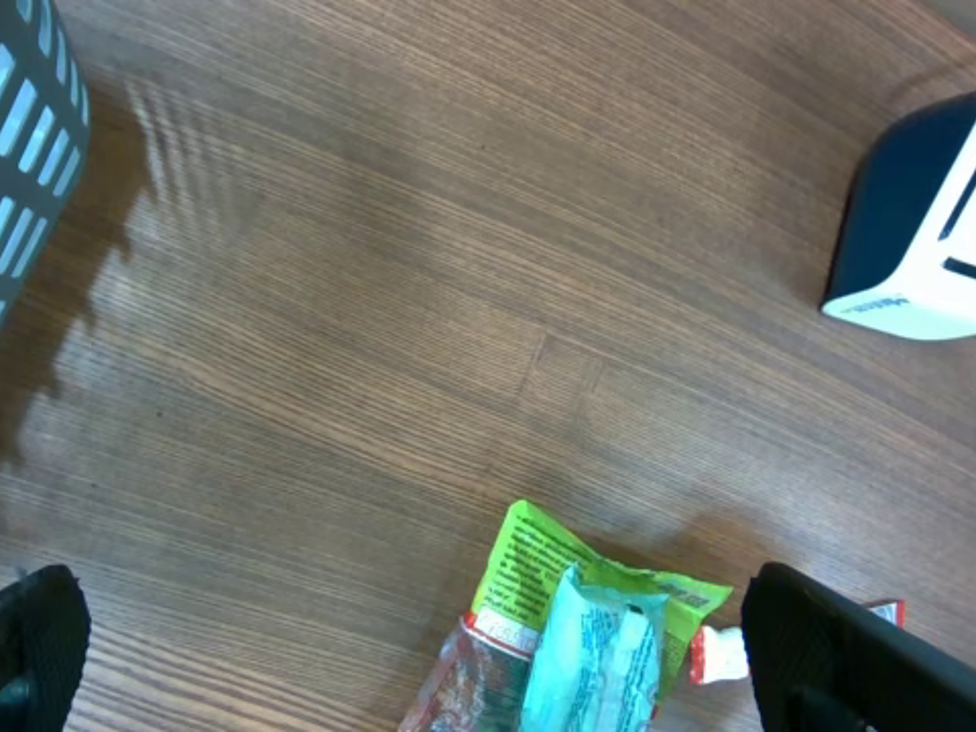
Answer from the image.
To get the white barcode scanner more centred, should the arm rotate the camera a bit right?

Yes.

Which side of the green packet near (x=535, y=547), left or right from the camera's view, can a gripper come in from sideways with no risk of bumping the white barcode scanner?

Left.

If this photo were flipped vertically, would the green packet near (x=535, y=547) appear on the left or right side of the gripper?

Right.

